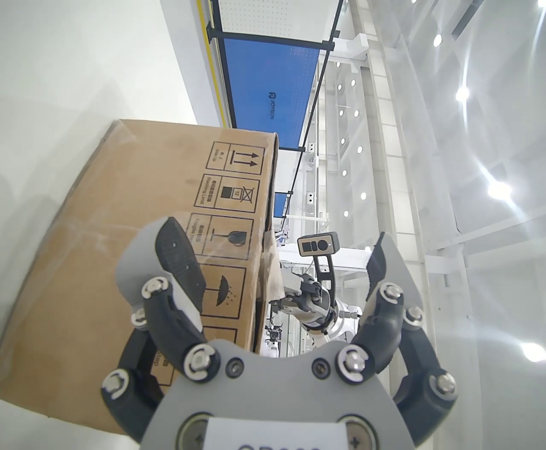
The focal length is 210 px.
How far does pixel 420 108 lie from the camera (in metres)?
7.09

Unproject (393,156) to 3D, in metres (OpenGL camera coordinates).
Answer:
(4.477, 2.669, -7.801)

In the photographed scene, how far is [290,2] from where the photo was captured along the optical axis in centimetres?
152.1

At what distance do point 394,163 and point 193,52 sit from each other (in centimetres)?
814.8

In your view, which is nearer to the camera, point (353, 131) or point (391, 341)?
point (391, 341)

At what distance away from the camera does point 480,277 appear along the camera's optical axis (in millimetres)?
4896

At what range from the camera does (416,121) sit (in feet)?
24.02

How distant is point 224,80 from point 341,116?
30.434ft

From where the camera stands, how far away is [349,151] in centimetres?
924.0

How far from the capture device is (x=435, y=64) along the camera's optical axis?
6.28m

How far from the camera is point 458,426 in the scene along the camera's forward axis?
15.310 feet

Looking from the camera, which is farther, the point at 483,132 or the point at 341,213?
the point at 341,213

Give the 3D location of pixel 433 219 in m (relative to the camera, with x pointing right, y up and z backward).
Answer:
(5.279, 0.171, -6.781)

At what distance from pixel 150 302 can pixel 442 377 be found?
104mm

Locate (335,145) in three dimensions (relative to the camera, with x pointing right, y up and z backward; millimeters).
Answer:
(2699, 3760, -9599)

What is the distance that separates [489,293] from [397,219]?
344.2cm

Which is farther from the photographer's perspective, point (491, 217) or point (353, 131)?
point (353, 131)

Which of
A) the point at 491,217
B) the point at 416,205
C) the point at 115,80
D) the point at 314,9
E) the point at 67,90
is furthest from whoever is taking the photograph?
the point at 416,205

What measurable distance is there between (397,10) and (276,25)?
1041.7 centimetres

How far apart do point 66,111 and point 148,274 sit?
0.17 m

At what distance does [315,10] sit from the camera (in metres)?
1.56

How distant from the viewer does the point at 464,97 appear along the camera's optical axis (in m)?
5.41

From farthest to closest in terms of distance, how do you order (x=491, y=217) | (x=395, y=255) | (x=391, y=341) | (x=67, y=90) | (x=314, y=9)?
(x=491, y=217)
(x=314, y=9)
(x=67, y=90)
(x=395, y=255)
(x=391, y=341)
